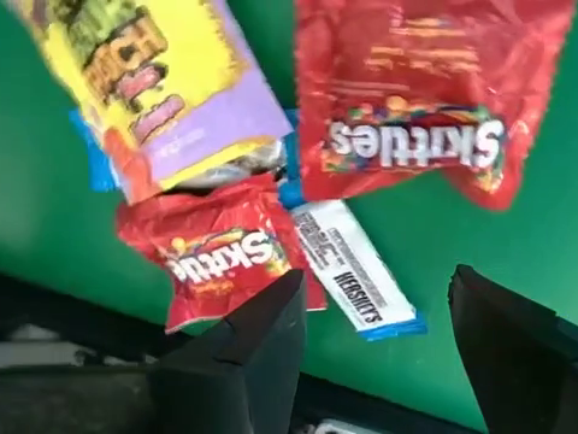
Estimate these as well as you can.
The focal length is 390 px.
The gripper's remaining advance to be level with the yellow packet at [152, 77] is 4.1 cm.
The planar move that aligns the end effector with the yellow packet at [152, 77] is 7.4 cm to the left and 5.4 cm up.
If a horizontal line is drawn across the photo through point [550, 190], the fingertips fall below it.
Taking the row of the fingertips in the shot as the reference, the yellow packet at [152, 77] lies above it.
